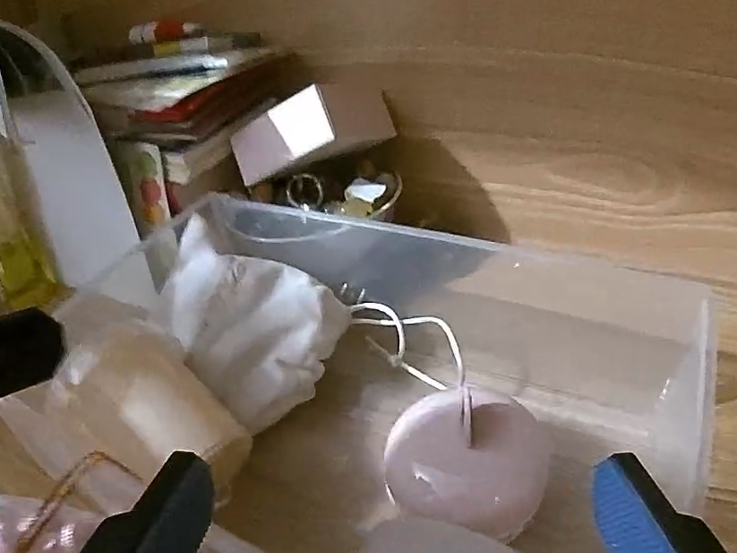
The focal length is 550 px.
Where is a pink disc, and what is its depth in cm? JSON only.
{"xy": [464, 466], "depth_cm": 18.0}
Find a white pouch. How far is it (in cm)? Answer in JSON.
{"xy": [249, 330], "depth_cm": 24.0}
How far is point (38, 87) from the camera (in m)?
0.257
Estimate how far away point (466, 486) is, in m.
0.178
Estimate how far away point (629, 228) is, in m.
0.316
